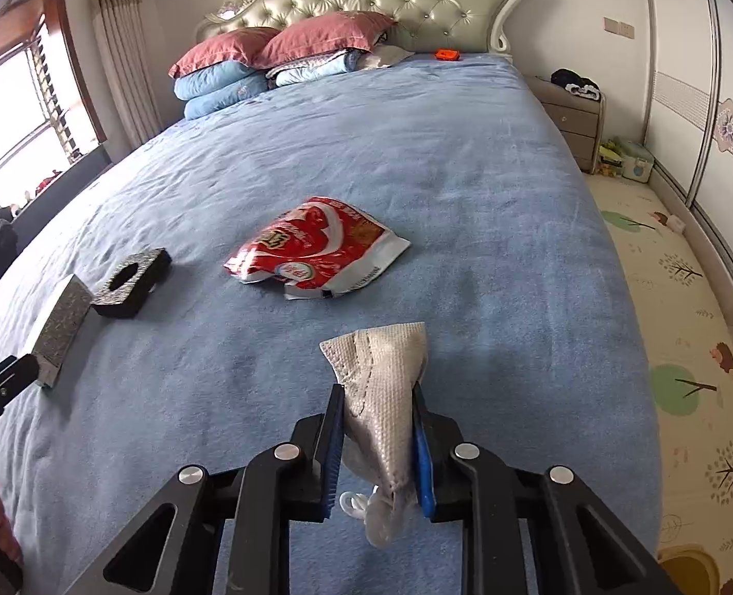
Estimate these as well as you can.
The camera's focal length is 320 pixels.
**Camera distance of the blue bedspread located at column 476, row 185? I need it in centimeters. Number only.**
25.3

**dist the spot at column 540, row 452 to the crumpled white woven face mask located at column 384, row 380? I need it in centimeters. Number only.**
7.3

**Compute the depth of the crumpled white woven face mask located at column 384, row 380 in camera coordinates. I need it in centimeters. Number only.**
10.9

